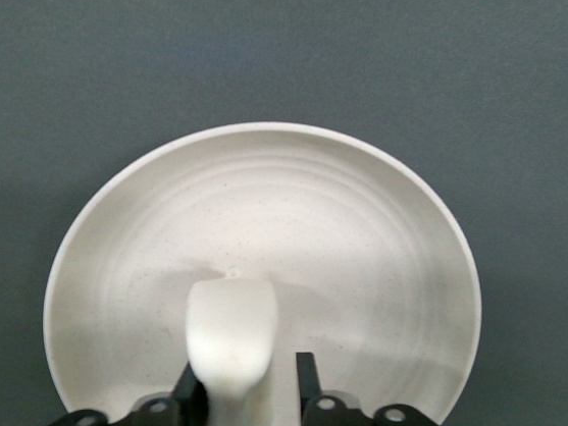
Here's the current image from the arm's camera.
### How would the gripper need to translate, in its own coordinates, for its tips to touch the off-white bun near (233,340)?
a) 0.5 cm to the left, 3.2 cm down, 2.8 cm back b) 0.5 cm to the left, 3.2 cm up, 2.8 cm back
b) 0.5 cm to the left, 3.2 cm up, 2.8 cm back

### Should you shift left or right to be lined up with the plate near (356,227)?
a) right b) left
a) right

### how far till the fingertips are even with the plate near (356,227)
a) 2.0 cm b) 3.3 cm c) 9.4 cm d) 5.6 cm
b) 3.3 cm

